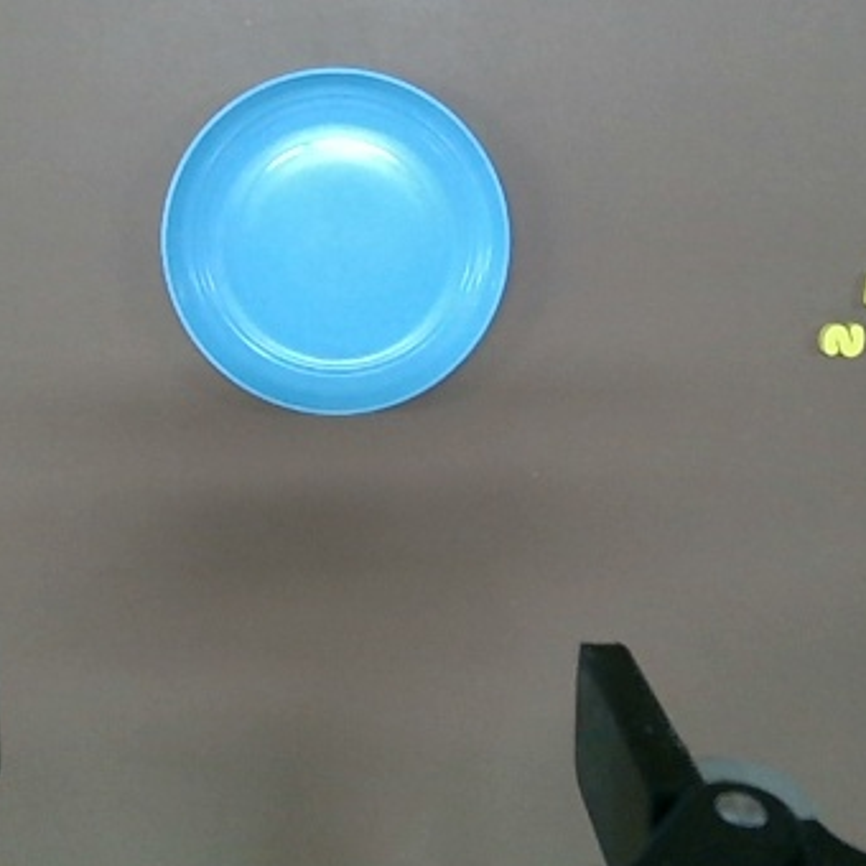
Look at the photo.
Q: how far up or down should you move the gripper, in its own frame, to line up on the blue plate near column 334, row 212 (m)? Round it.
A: 0.07 up
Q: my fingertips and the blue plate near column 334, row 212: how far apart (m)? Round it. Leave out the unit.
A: 0.43
